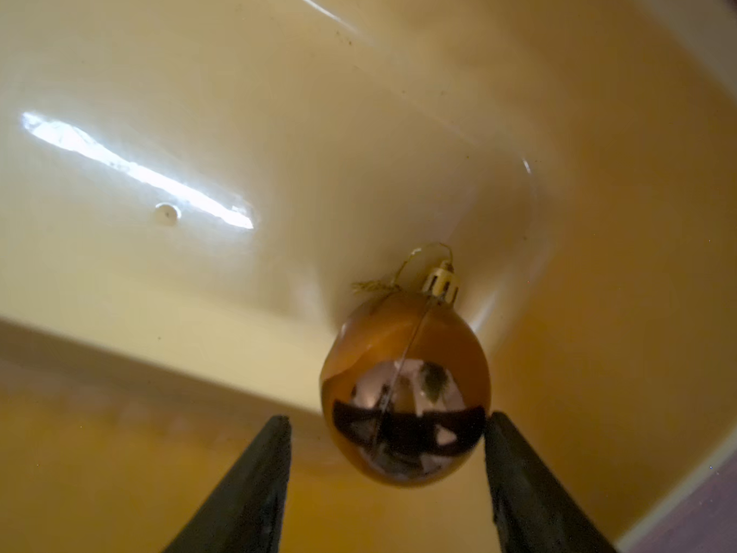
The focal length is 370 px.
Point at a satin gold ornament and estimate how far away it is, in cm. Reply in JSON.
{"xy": [406, 382], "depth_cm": 8.8}
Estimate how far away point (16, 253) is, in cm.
10.1
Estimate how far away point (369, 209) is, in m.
0.111
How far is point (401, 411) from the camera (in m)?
0.088
